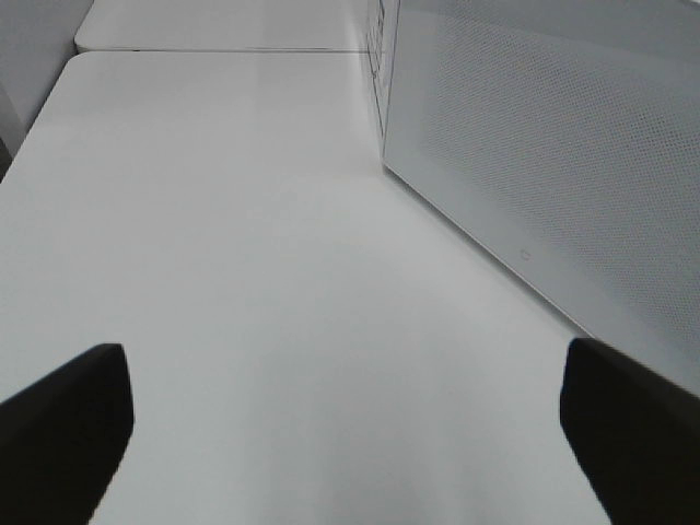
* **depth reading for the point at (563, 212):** 14.2 inches.
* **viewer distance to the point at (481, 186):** 16.4 inches.
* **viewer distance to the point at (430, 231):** 18.6 inches.
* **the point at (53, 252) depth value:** 17.7 inches.
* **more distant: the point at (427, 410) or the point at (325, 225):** The point at (325, 225).
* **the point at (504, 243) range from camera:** 16.9 inches.
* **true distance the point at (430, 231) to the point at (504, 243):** 2.7 inches.
